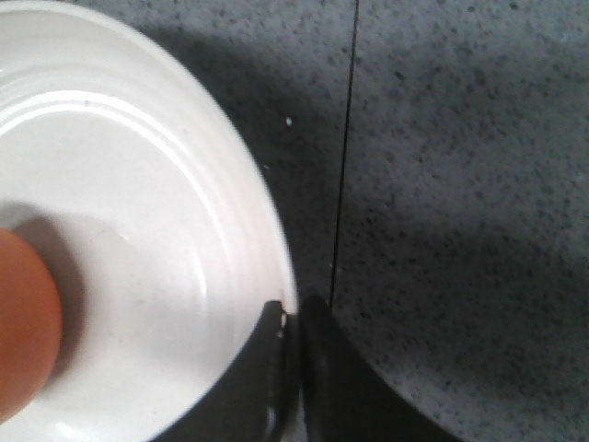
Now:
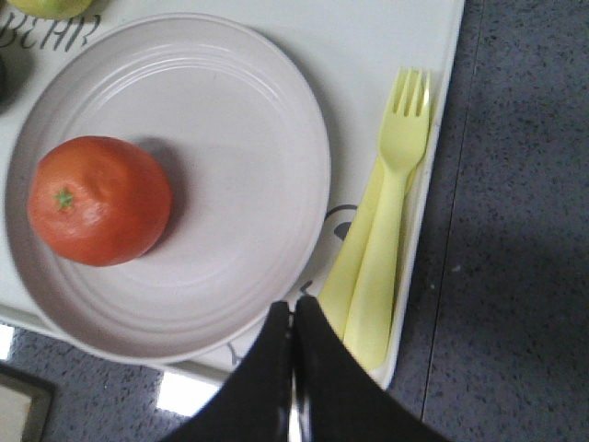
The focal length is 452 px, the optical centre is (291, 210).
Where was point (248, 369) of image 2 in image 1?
on the gripper
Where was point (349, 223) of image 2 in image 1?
out of view
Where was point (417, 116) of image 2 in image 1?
out of view
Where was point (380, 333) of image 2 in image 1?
out of view
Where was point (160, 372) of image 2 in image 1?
out of view
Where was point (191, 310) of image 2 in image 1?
out of view
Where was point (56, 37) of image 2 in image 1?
out of view
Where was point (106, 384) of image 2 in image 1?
out of view
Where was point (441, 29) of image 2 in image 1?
out of view
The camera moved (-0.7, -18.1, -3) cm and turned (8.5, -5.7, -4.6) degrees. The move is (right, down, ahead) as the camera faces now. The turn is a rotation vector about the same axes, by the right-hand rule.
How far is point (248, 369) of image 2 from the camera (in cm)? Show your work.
Match in image 1: it moves with the camera, so can't triangulate
Depth ~ 8.1 cm
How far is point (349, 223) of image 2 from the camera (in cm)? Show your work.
Match in image 1: out of view, so can't triangulate
Depth ~ 25.0 cm
